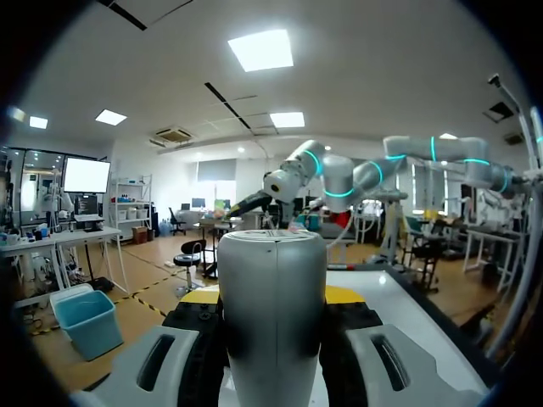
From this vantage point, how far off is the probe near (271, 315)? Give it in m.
0.068
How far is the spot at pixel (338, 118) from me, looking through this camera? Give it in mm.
2877
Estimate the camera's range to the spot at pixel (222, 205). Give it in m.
2.419
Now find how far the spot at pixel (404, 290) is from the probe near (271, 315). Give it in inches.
24.6
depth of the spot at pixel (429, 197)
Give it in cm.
320.5
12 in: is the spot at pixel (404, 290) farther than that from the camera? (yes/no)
yes
